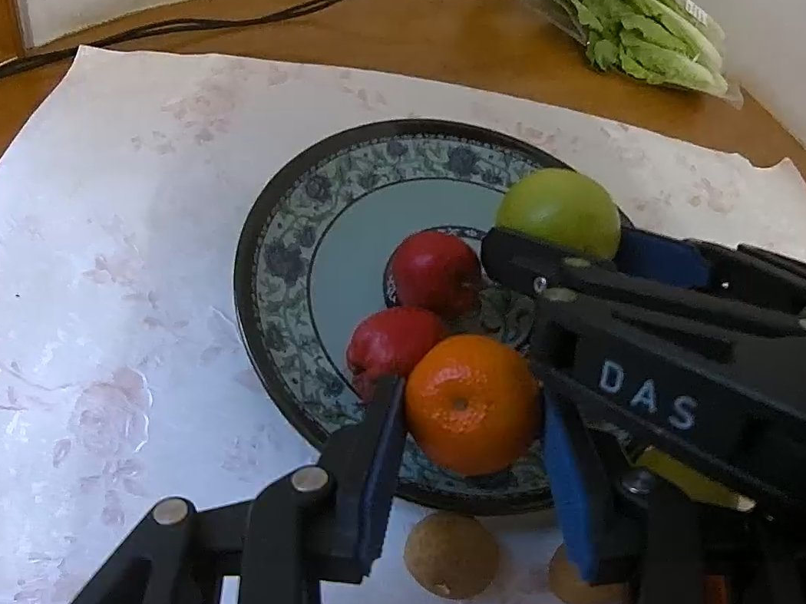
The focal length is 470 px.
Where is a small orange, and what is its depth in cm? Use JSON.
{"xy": [473, 394], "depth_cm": 10.6}
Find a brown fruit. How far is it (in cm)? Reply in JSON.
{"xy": [451, 553], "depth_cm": 10.9}
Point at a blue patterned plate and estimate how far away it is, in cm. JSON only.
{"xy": [324, 232], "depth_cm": 17.8}
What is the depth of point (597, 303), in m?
0.09
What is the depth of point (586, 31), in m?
0.38
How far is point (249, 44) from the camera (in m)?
0.27
